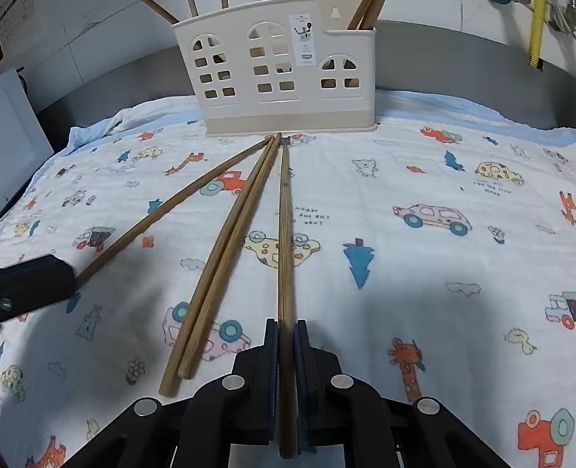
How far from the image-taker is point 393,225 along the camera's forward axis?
0.568 ft

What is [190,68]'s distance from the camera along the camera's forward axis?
247 mm

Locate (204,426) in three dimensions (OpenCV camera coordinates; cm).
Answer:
(-2.1, 4.8, 5.6)

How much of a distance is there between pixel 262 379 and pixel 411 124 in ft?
0.978

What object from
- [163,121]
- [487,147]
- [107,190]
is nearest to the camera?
[487,147]

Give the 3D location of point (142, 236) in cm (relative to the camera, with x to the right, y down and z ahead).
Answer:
(-11.3, 0.0, 20.0)

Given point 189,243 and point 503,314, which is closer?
point 503,314

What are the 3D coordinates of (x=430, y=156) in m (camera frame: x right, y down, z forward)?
(0.129, -0.073, 0.228)

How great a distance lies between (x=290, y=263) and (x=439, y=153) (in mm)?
184

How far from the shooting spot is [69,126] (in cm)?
44.6

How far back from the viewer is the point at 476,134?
0.257m

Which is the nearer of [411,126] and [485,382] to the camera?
[485,382]

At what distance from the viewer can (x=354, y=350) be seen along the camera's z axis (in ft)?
0.396

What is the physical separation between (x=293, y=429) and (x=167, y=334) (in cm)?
8.6

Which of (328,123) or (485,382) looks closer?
(485,382)

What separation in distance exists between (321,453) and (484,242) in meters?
0.158

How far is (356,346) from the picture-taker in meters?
0.122

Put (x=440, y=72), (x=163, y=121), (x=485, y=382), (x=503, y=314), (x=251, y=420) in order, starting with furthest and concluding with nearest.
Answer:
(x=163, y=121) → (x=440, y=72) → (x=503, y=314) → (x=485, y=382) → (x=251, y=420)

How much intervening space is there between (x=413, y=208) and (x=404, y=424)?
0.151 m

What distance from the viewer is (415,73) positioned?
30.8 cm

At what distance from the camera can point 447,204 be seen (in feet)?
0.595

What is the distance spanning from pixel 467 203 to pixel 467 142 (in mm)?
114

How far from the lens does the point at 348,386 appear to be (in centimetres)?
7.3
